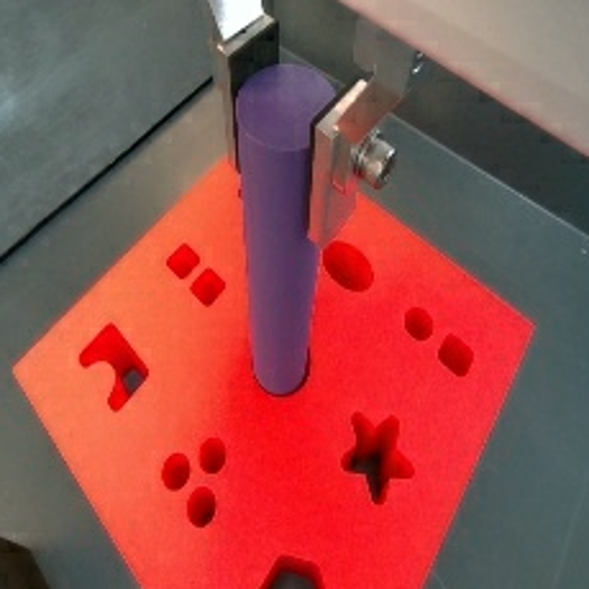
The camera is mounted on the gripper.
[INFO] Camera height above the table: 265 millimetres
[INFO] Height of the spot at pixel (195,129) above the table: 0 millimetres
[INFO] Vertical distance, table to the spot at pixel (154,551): 49 millimetres
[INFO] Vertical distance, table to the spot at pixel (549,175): 22 millimetres
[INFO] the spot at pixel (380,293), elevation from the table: 49 millimetres
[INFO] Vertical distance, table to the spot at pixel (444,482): 48 millimetres
